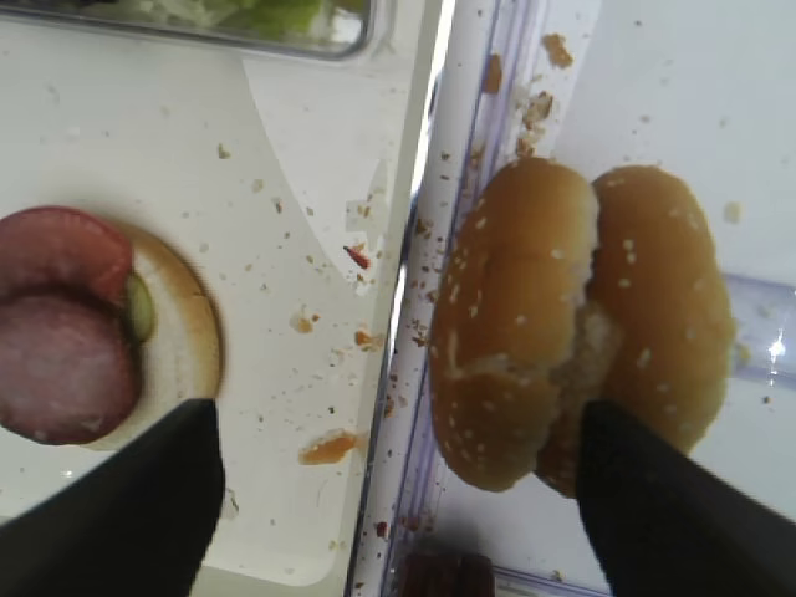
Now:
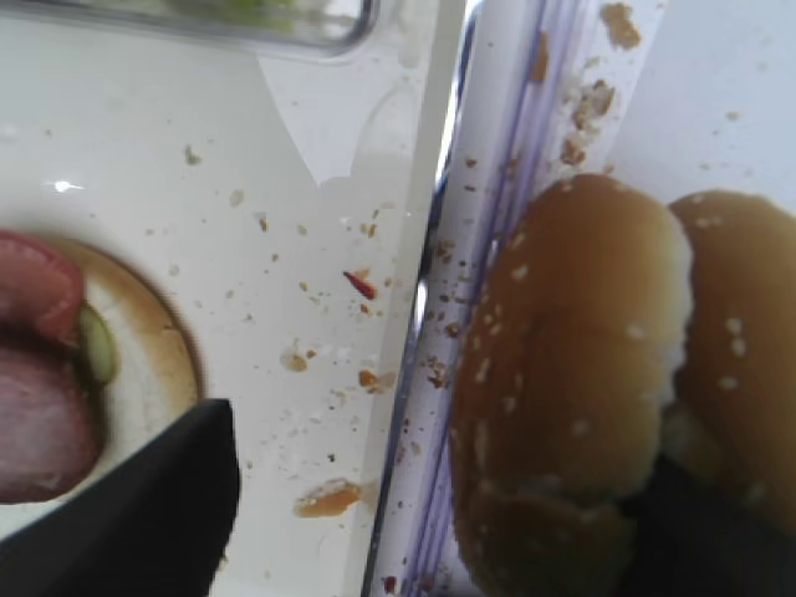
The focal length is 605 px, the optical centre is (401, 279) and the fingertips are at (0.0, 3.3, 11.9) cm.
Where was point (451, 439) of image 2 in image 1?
[431, 367]
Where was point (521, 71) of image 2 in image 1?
[480, 84]
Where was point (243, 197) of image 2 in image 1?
[262, 185]
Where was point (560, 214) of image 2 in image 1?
[508, 182]
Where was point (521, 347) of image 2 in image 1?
[481, 272]
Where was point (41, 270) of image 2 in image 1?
[99, 240]
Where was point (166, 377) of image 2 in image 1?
[194, 334]
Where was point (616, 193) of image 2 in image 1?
[547, 166]
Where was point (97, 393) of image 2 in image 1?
[137, 349]
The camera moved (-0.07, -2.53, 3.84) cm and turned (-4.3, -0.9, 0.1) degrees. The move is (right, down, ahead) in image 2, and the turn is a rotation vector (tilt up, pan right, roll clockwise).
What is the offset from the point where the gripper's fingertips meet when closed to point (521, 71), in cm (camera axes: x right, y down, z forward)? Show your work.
Same point in image 1: (480, 84)
Lens distortion: small
Corrected for the turn = (480, 84) rotated by (4.3, 0.9, -0.1) degrees = (492, 32)
Disparity in y = 32 - 71 = -39 px
Pixels from centre = 32 - 279 = -247 px
Depth = (focal length × move down - pixels from centre × move ahead) / disparity = (605 × (-2.53) - (-247) × 3.84) / (-39) = (-1530.65 - (-948.48)) / (-39) = -582.17 / (-39) = 14.9 cm
Right of the camera = (x - centre x) × depth / focal length = (521 - 401) × 14.9 / 605 = 3.0 cm
Down from the camera = (y - centre y) × depth / focal length = (71 - 279) × 14.9 / 605 = -5.1 cm
Offset = (right, down, depth) - fingertips = (3.0, -5.1, 14.9) - (0.0, 3.3, 11.9) = (3.0, -8.4, 3.0) cm
Would the fingertips close on that exact spot? no
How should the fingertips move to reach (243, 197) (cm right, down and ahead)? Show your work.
Same point in image 1: (262, 185)
Lens distortion: small
Corrected for the turn = (262, 185) rotated by (4.3, 0.9, -0.1) degrees = (270, 139)
Disparity in y = 139 - 197 = -58 px
Pixels from centre = 139 - 279 = -140 px
Depth = (focal length × move down - pixels from centre × move ahead) / disparity = (605 × (-2.53) - (-140) × 3.84) / (-58) = (-1530.65 - (-537.6)) / (-58) = -993.05 / (-58) = 17.1 cm
Right of the camera = (x - centre x) × depth / focal length = (243 - 401) × 17.1 / 605 = -4.5 cm
Down from the camera = (y - centre y) × depth / focal length = (197 - 279) × 17.1 / 605 = -2.3 cm
Offset = (right, down, depth) - fingertips = (-4.5, -2.3, 17.1) - (0.0, 3.3, 11.9) = (-4.5, -5.6, 5.2) cm
Would the fingertips close on that exact spot? no
